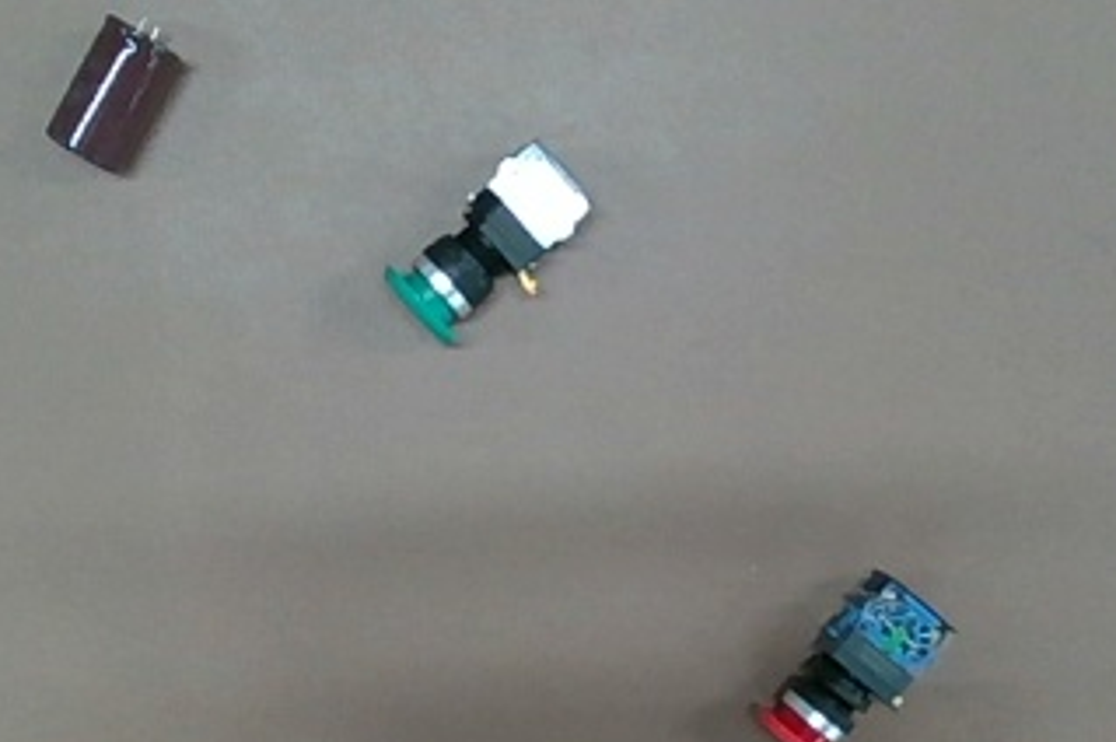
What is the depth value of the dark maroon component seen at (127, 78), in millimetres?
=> 498 mm
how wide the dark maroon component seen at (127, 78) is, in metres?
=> 0.032 m
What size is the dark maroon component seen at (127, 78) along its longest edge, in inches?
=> 2.1 in
